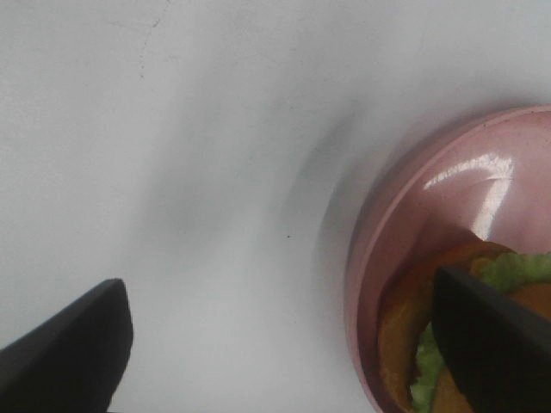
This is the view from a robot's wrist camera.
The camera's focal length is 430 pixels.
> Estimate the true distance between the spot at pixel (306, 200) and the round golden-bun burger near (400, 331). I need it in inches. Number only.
3.1
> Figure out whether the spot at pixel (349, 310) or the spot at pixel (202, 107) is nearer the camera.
spot at pixel (202, 107)
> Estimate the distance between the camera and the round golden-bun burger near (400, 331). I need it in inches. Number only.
8.3
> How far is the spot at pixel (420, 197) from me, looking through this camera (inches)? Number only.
8.9
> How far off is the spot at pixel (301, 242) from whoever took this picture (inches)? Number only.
8.7
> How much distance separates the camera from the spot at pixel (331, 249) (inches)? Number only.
8.9
